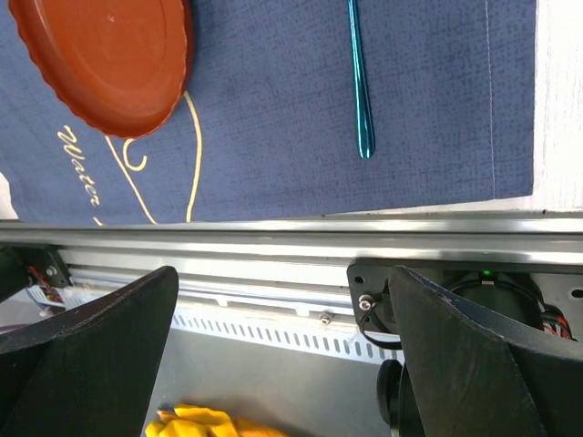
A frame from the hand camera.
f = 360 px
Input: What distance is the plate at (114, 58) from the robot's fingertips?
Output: about 23.8 cm
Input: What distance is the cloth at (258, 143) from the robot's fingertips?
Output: about 14.3 cm
